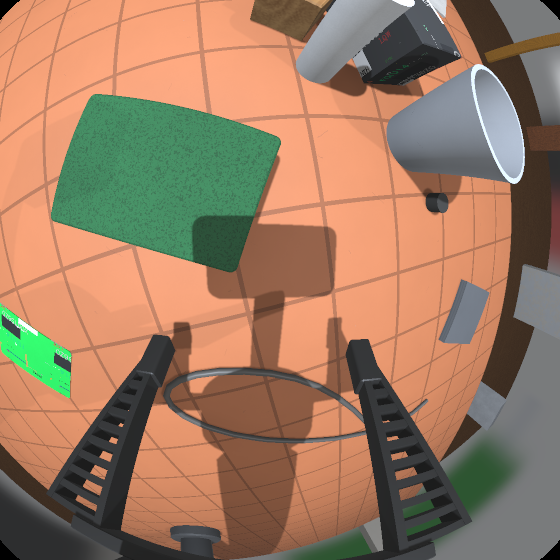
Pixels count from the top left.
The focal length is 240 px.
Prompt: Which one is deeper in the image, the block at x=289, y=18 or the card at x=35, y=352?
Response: The card.

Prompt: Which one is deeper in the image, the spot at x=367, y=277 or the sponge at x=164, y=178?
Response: The spot at x=367, y=277.

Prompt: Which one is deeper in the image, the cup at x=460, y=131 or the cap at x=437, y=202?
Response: The cap.

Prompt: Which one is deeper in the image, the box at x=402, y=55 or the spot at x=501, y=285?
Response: The spot at x=501, y=285.

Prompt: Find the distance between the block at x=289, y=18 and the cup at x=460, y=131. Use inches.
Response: 4.7 in.

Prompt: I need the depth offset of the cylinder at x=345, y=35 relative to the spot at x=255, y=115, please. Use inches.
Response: -1.9 in.

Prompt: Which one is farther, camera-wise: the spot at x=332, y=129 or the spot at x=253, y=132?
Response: The spot at x=332, y=129.

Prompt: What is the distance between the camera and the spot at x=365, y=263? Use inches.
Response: 6.1 in.

